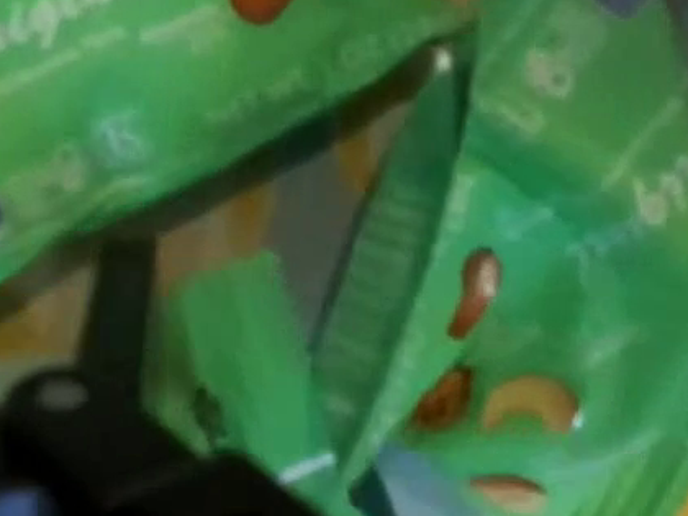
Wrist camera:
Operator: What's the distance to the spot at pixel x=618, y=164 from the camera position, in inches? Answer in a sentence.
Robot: The estimated depth of the spot at pixel x=618, y=164 from the camera is 5.8 inches.
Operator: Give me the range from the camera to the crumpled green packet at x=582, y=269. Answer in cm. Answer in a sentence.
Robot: The crumpled green packet at x=582, y=269 sits 15.5 centimetres from the camera.
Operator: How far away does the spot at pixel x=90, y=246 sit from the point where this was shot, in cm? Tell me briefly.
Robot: The depth of the spot at pixel x=90, y=246 is 17.6 centimetres.
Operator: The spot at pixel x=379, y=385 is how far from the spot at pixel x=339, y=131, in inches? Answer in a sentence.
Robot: As the crow flies, the spot at pixel x=339, y=131 to the spot at pixel x=379, y=385 is 1.8 inches.
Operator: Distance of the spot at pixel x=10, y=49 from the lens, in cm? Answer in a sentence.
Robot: The camera sees the spot at pixel x=10, y=49 at a depth of 14.9 centimetres.
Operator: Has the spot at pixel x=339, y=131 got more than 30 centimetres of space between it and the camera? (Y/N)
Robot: N
